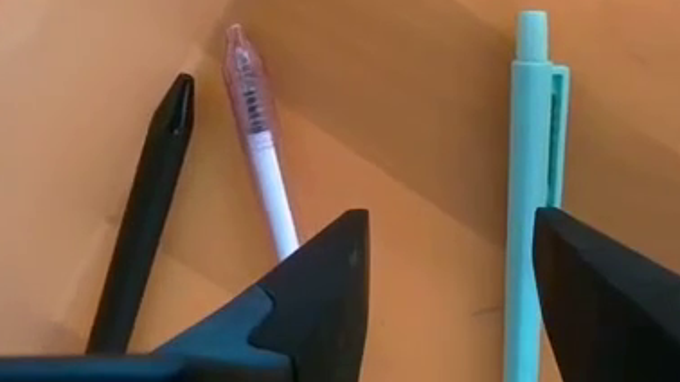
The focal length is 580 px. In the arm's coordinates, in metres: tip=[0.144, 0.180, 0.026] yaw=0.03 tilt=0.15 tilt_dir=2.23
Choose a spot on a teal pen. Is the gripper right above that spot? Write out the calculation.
Teal pen: at (538, 125)
Where the gripper would land: (460, 171)
Offset right in the picture ≈ 0.017 m
Offset up in the picture ≈ 0.013 m
Picture right, in the arm's axes = (cos(yaw), sin(yaw)) = (cos(0.03), sin(0.03)) = (1.000, 0.030)
Picture up, in the arm's axes = (-sin(yaw), cos(yaw)) = (-0.030, 1.000)
Move = offset right × picture right + offset up × picture up = 0.017 × (1.000, 0.030) + 0.013 × (-0.030, 1.000) = (0.017, 0.014) m
New position = tip + move = (0.144, 0.180) + (0.017, 0.014) = (0.161, 0.194) m
Length of the move = √(0.017² + 0.014²) = 0.022 m
Lined up (within 0.02 m)? 0.022 ≥ 0.02, so no
